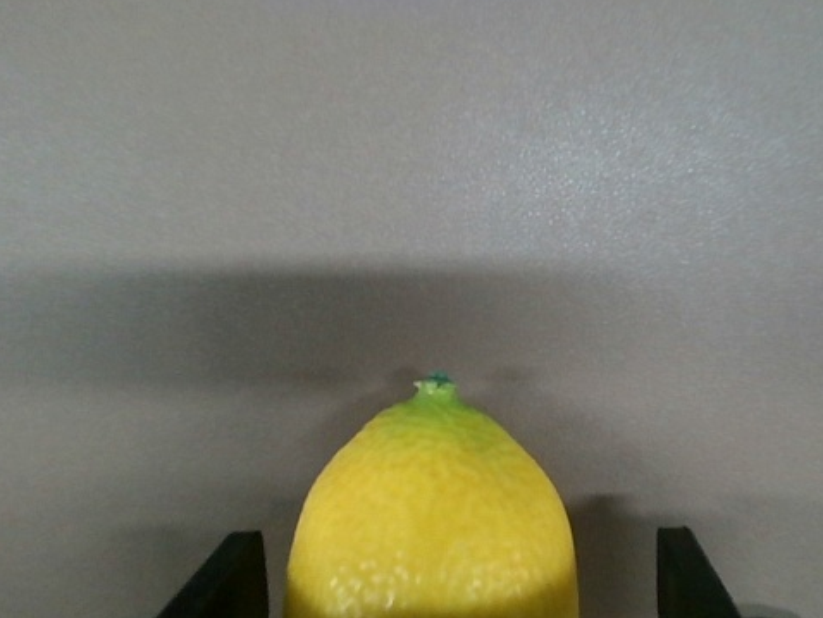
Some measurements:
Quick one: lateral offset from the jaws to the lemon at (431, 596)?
0.3 cm left
